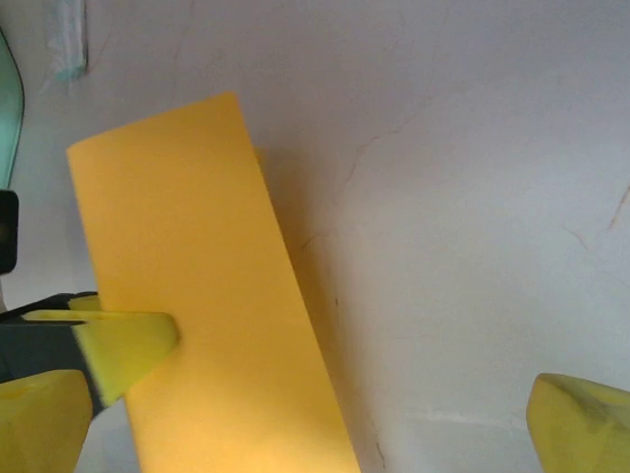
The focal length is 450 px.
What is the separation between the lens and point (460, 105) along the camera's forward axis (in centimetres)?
17.3

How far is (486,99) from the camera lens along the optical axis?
0.547ft

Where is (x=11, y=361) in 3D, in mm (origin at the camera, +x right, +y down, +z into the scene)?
(-121, 50, 172)

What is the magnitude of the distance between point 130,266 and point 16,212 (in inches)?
3.20

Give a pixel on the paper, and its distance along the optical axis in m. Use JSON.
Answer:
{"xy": [215, 314], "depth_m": 0.191}

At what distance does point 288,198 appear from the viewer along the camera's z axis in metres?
0.240

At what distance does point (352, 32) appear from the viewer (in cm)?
20.2

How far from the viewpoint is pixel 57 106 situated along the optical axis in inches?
17.51

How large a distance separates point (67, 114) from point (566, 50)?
1.430 feet

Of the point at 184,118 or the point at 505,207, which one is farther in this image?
the point at 184,118

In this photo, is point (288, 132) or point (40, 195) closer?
point (288, 132)

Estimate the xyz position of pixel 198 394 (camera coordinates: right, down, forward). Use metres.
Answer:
(-0.050, 0.068, 0.191)

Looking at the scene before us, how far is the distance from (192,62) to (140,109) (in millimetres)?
75

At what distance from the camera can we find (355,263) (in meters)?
0.215

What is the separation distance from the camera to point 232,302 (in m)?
0.191

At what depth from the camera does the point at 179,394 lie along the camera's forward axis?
0.191 metres

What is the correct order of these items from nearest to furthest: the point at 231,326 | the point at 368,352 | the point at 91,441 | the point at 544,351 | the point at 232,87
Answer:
the point at 544,351 → the point at 231,326 → the point at 368,352 → the point at 232,87 → the point at 91,441

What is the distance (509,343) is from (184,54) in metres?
0.255
